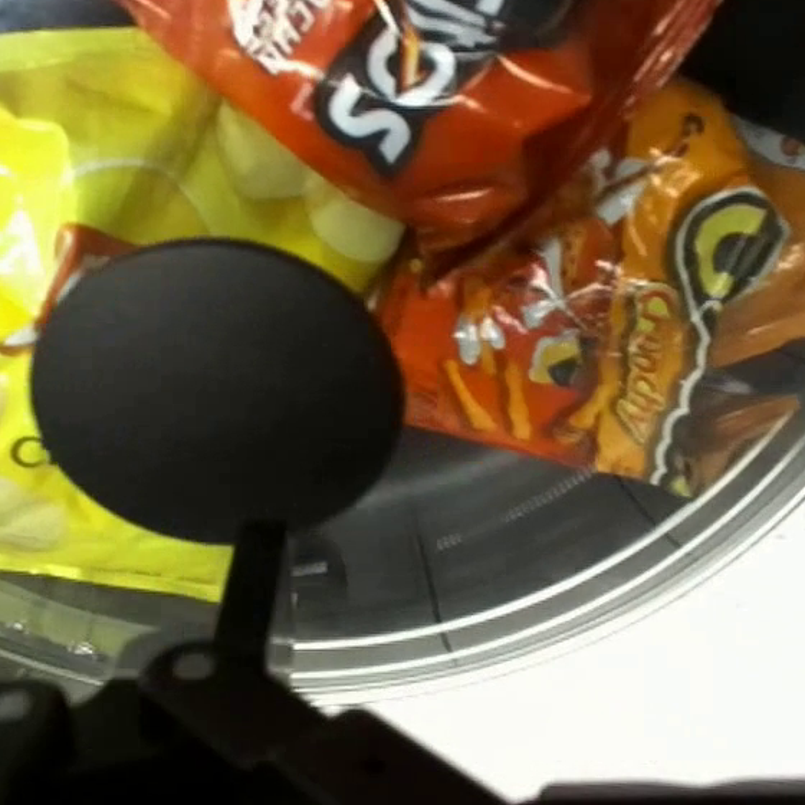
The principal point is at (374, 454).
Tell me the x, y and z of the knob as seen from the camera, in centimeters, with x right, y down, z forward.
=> [-2.4, -0.9, 16.3]
